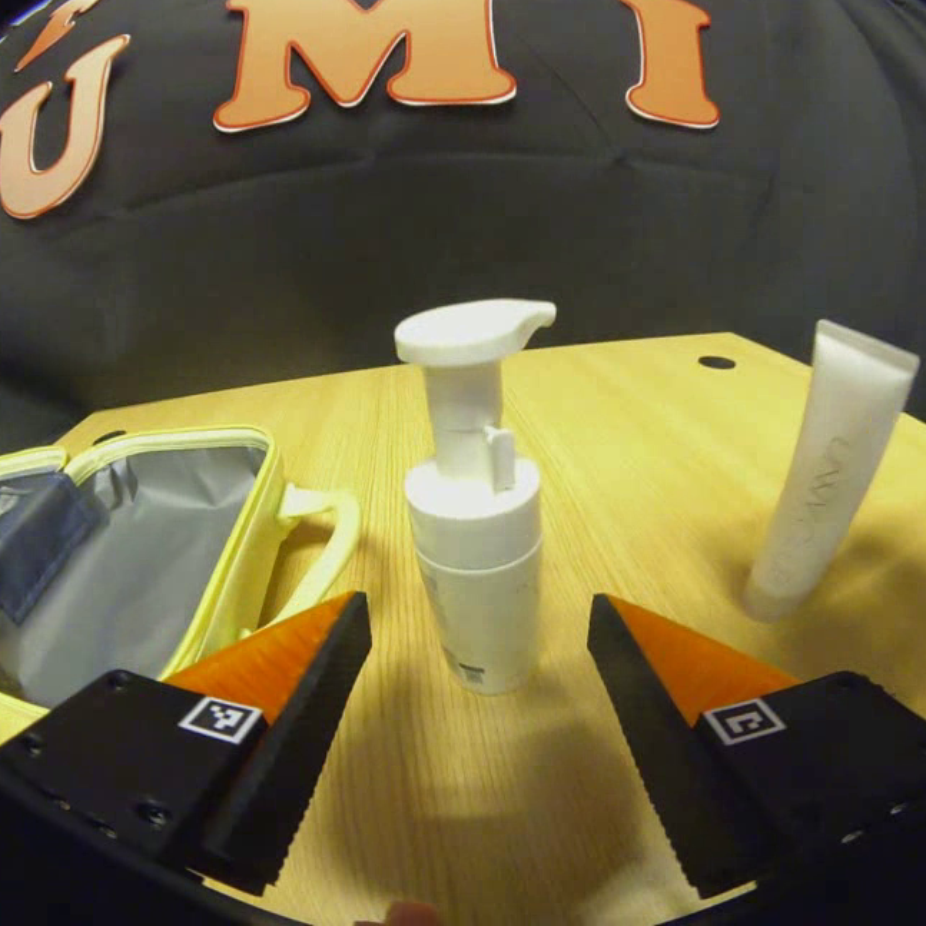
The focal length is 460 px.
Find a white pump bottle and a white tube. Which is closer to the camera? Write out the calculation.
White pump bottle: pixel (475, 525), depth ≈ 12.5 cm
White tube: pixel (826, 475), depth ≈ 15.6 cm
Comparison: 12.5 < 15.6
Closer: white pump bottle
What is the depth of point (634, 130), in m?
0.51
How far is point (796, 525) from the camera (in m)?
0.17
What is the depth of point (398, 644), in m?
0.22
